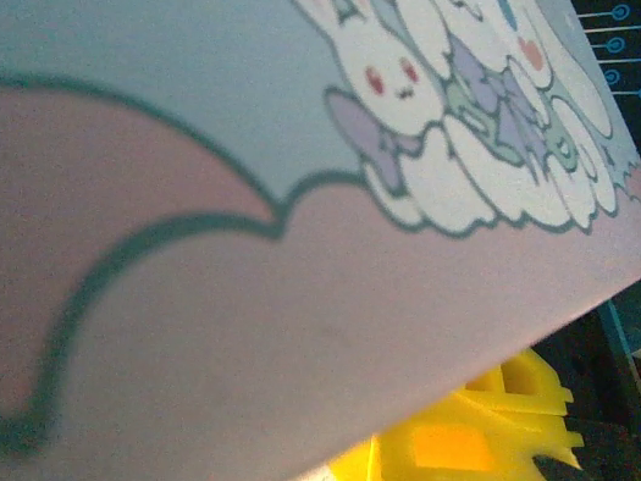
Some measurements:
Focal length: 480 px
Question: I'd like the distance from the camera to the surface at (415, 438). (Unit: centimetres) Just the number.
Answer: 7.0

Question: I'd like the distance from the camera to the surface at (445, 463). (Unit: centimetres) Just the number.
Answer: 6.4

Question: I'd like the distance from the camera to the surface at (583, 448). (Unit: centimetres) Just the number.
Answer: 12.3

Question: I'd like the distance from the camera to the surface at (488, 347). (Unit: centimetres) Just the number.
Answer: 6.5

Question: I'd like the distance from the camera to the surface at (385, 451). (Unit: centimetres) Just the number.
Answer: 6.3

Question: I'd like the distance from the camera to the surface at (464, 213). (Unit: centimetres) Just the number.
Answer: 7.0

